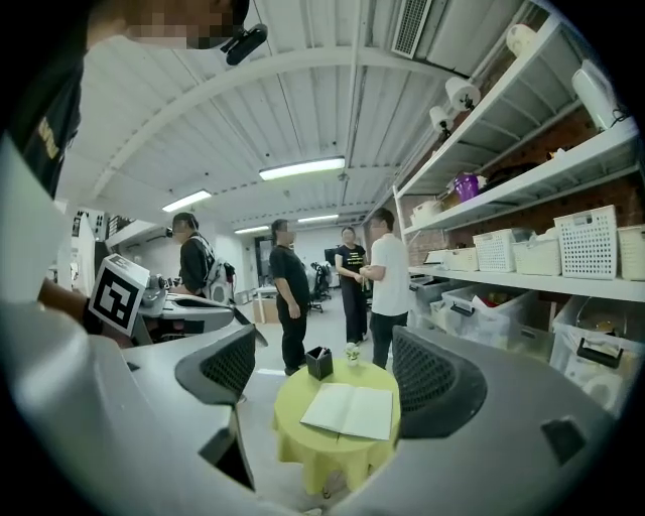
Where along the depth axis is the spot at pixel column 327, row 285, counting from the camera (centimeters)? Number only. 374.4
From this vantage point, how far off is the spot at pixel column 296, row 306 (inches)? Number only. 48.8
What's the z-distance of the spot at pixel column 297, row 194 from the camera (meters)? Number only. 3.523
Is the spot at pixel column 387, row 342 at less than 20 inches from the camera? No
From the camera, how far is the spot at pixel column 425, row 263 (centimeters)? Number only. 152.3
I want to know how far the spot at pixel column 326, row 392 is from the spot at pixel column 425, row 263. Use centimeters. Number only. 161.0
